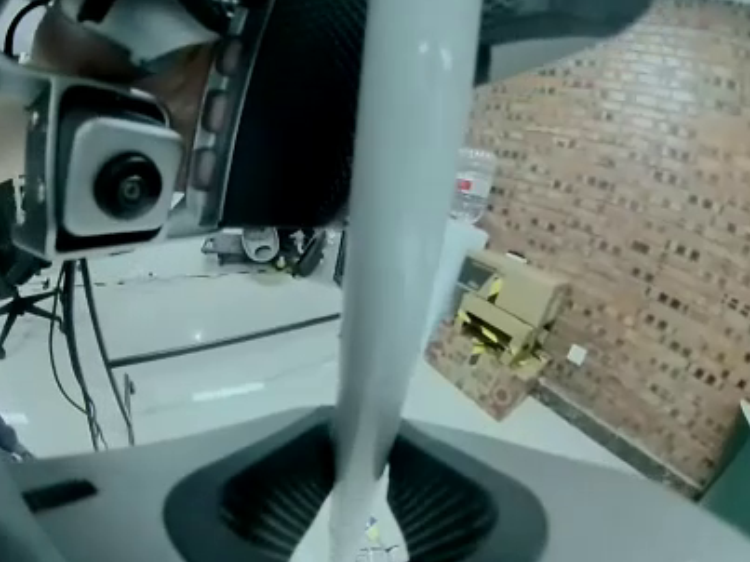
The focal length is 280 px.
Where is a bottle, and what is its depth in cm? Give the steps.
Pixel: (479, 164)
Opposite edges: (469, 222), (479, 150)
Size in the image = √((479 − 469)² + (222 − 150)²) = 73 px
Physical size ≈ 39.7 cm
Distance = focal length × physical size / size in the image = 280 × 39.7 / 73 = 152.3 cm
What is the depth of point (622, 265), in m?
1.061
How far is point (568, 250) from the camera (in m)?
1.275
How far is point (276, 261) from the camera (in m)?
2.407
